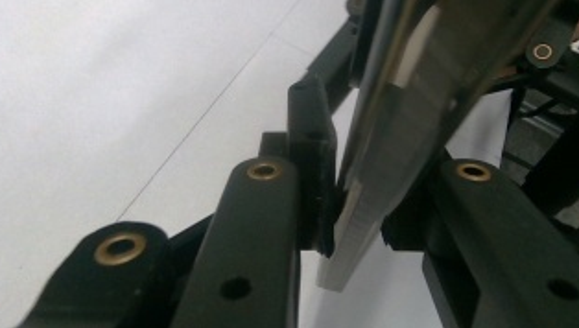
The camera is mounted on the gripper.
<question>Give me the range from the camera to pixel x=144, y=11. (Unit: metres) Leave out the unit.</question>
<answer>0.291</answer>
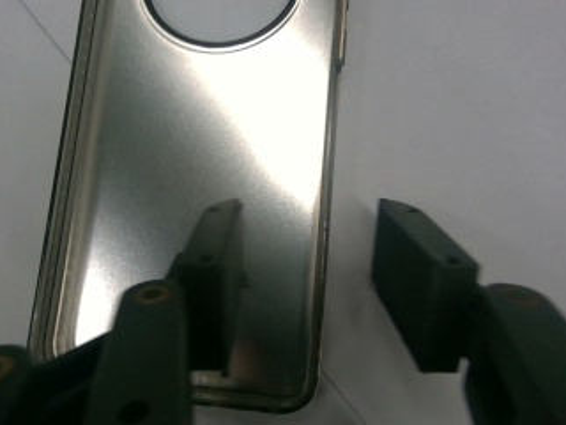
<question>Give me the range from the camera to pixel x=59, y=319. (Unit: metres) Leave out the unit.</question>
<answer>0.113</answer>
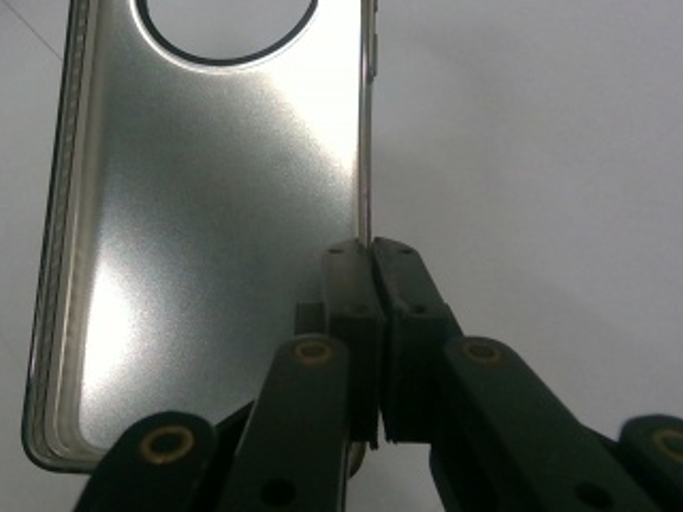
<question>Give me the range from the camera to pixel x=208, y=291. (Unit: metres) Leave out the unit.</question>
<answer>0.097</answer>
